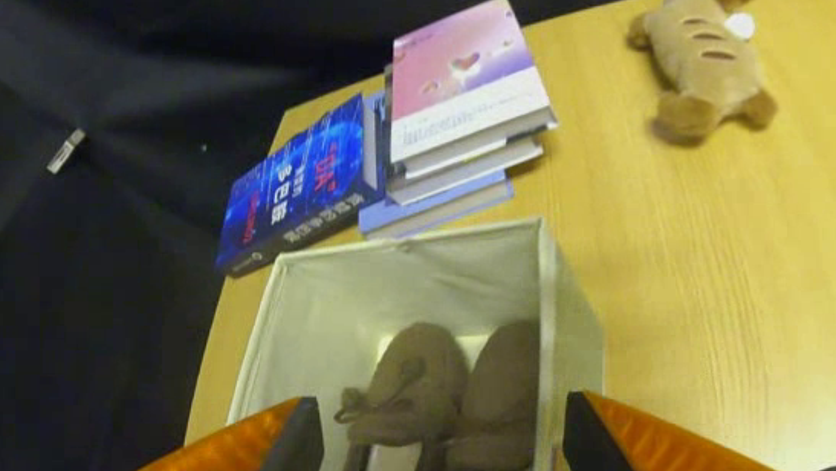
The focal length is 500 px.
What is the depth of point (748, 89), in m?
0.393
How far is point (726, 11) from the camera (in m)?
0.462
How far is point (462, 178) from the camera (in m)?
0.483
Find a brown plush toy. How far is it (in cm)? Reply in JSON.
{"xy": [706, 58], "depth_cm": 41.0}
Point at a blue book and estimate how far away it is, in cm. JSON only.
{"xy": [393, 219], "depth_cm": 51.2}
